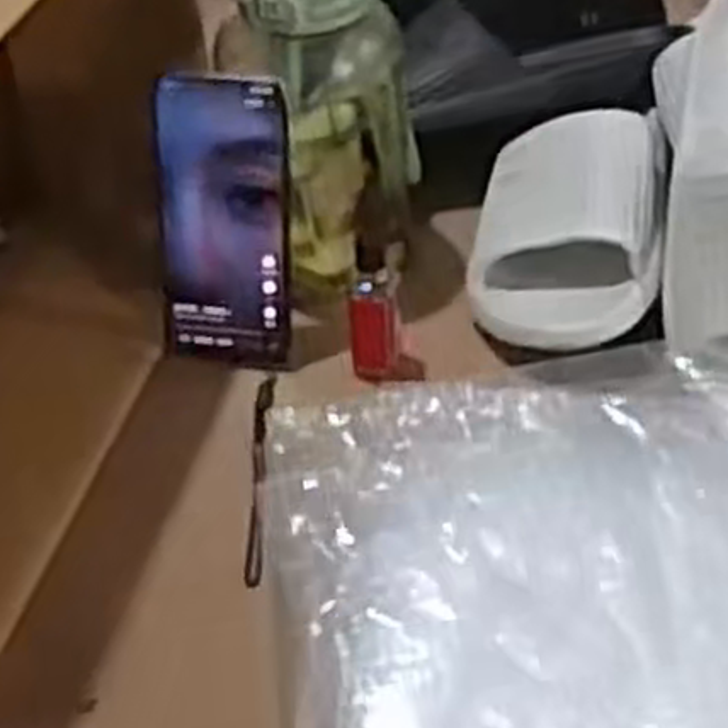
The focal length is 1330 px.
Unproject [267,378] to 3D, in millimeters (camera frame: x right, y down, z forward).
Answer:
(-56, 9, 778)

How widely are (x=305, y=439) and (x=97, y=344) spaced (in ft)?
0.468

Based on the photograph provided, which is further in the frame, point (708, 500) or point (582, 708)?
point (708, 500)

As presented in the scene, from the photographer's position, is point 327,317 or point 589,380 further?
point 327,317

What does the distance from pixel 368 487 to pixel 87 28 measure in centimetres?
36.5

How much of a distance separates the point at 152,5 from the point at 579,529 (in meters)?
0.425

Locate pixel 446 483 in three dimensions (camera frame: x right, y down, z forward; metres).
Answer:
(0.040, 0.058, 0.644)

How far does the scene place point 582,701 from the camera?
1.828ft

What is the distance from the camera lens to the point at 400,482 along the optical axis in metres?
0.645

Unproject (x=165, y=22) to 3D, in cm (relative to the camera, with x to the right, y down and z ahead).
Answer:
(-12.2, -21.1, 83.2)

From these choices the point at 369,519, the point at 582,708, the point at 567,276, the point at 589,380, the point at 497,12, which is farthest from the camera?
the point at 497,12

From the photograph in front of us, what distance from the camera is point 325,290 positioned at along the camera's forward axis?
80.8 centimetres

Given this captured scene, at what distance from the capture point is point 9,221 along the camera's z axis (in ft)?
2.975

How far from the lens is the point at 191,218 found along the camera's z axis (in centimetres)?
75.7

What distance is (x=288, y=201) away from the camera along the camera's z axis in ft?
2.494

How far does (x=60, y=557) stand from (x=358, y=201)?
292 mm

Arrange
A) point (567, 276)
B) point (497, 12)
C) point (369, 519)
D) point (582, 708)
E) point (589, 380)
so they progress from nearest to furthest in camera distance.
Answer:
point (582, 708) → point (369, 519) → point (589, 380) → point (567, 276) → point (497, 12)

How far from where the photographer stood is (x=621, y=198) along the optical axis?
78.0cm

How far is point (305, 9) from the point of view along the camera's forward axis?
722 millimetres

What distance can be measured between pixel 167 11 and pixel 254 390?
24.8cm

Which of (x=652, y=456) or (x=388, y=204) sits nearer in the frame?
(x=652, y=456)

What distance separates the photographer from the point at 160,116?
0.744 m
